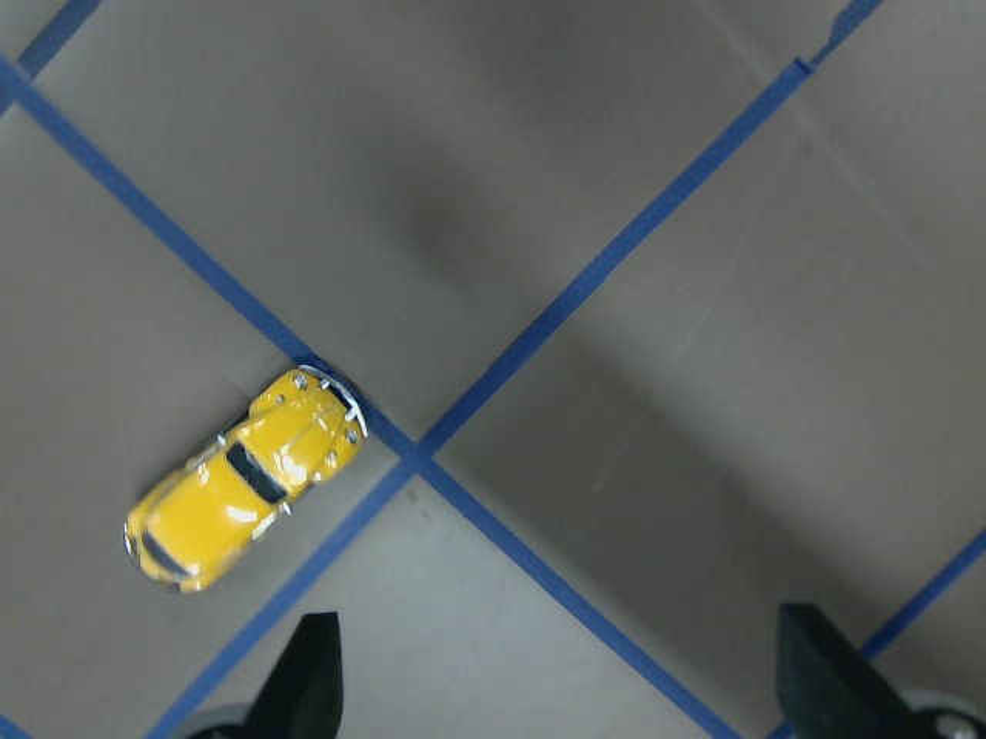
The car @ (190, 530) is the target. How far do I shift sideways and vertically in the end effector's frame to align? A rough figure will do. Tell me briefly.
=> The gripper should go 140 mm left and 23 mm down.
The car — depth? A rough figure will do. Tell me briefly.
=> About 294 mm from the camera.
